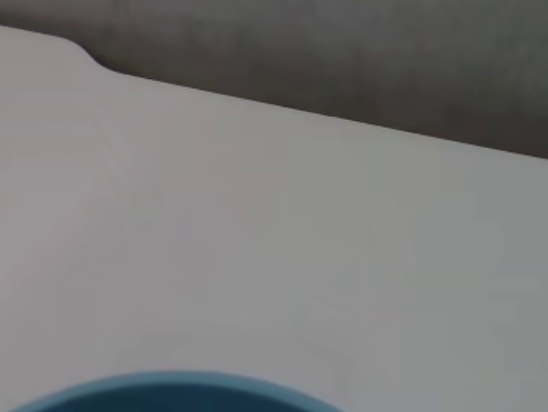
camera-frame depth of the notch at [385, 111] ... 22.7 in
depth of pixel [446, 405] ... 14.9 in
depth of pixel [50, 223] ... 18.1 in
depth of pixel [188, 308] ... 16.5 in
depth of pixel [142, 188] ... 18.8 in
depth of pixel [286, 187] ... 18.8 in
